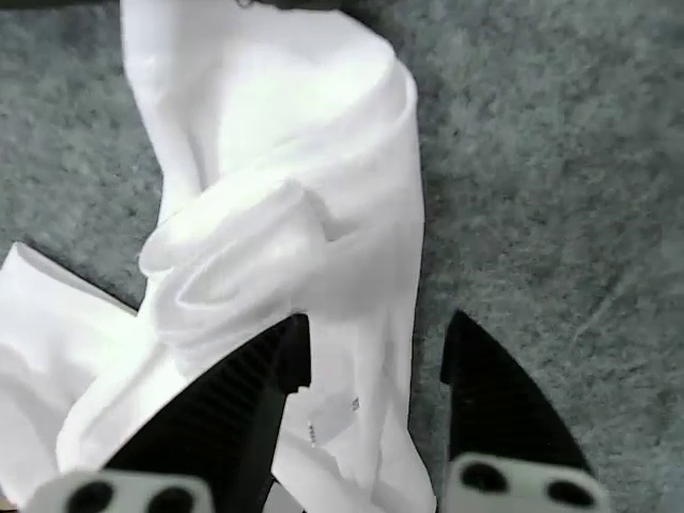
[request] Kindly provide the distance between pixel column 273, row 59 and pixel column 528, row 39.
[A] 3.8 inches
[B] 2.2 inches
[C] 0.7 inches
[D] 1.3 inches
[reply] [B]
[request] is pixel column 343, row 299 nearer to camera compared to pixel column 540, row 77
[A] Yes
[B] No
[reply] [B]
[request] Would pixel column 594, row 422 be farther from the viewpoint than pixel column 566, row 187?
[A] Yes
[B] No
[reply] [A]
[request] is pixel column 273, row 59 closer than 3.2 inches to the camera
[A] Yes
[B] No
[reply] [B]
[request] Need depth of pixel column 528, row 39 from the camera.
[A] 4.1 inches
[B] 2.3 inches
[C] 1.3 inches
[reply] [A]
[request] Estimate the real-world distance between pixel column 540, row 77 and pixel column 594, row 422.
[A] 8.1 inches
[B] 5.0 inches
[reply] [B]
